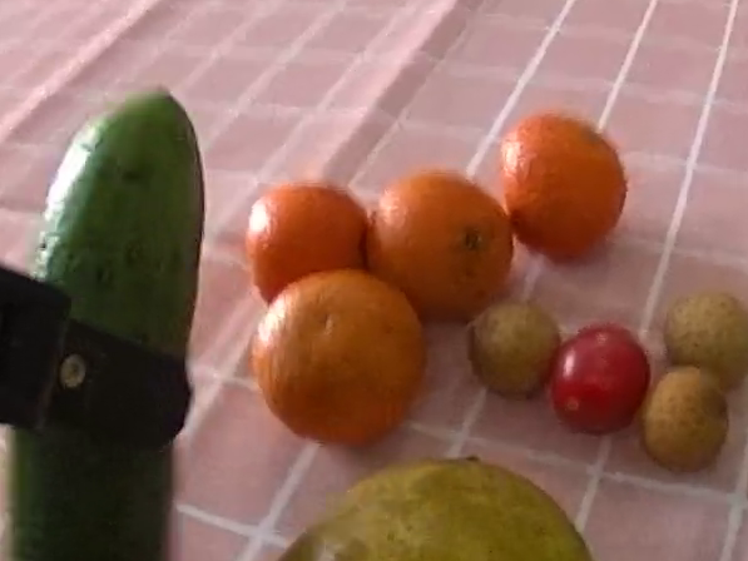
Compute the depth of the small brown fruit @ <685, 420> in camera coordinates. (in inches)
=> 9.2 in
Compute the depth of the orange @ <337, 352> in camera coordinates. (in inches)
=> 9.4 in
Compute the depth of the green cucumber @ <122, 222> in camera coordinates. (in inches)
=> 6.4 in
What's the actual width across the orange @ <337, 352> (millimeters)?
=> 46 mm
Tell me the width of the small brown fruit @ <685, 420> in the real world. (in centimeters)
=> 2.3 cm
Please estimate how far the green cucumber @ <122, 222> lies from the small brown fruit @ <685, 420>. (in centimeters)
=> 14.6 cm
